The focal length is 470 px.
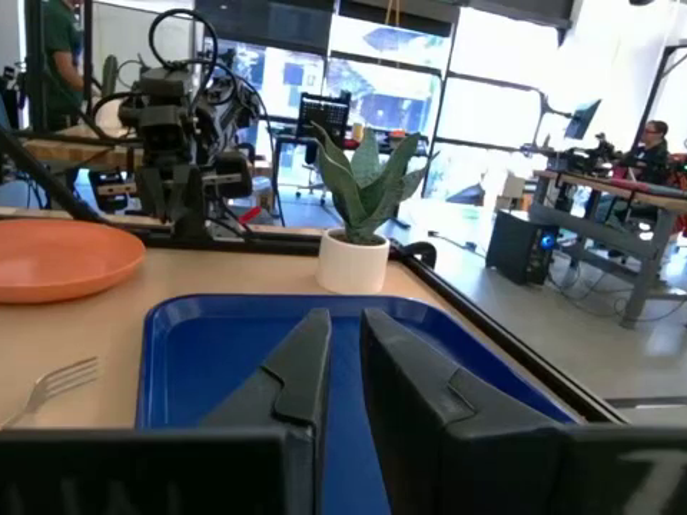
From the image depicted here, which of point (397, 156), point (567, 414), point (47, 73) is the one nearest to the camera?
point (567, 414)

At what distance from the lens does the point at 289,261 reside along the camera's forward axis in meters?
0.732

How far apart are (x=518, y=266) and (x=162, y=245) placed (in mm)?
3151

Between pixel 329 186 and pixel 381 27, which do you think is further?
pixel 381 27

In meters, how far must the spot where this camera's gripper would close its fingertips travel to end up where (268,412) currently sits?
0.051

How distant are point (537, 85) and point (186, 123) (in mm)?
5187

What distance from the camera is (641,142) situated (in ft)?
11.954

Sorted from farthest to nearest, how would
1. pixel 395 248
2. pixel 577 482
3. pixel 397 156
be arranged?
pixel 395 248 > pixel 397 156 > pixel 577 482

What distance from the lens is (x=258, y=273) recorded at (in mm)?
655

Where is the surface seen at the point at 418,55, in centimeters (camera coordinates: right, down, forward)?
(73.7, -201.3, 465.7)

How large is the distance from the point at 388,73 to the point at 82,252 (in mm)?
4516

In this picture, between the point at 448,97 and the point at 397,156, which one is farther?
the point at 448,97

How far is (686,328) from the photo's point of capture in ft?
10.094

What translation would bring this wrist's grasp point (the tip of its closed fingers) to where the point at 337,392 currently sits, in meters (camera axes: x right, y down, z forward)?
(-0.009, 0.099, 0.295)

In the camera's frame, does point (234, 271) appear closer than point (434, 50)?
Yes

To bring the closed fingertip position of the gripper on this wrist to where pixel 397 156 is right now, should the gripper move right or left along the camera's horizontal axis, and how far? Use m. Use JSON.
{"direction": "right", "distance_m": 0.063}

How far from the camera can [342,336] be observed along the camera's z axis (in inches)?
19.67

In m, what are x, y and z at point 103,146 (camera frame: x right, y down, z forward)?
(-0.787, -0.364, 1.465)

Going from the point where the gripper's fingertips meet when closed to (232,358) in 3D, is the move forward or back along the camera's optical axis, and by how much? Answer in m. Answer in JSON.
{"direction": "forward", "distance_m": 0.323}

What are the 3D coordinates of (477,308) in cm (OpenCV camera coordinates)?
(18.1, 6.9, 64.7)

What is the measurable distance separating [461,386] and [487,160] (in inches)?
212.45

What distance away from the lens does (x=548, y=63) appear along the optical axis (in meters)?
4.908

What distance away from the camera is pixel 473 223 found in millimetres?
4660

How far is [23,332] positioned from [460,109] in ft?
16.451

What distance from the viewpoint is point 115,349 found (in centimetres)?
41.0

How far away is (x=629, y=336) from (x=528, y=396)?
2776 mm

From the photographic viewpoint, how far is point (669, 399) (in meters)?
2.195
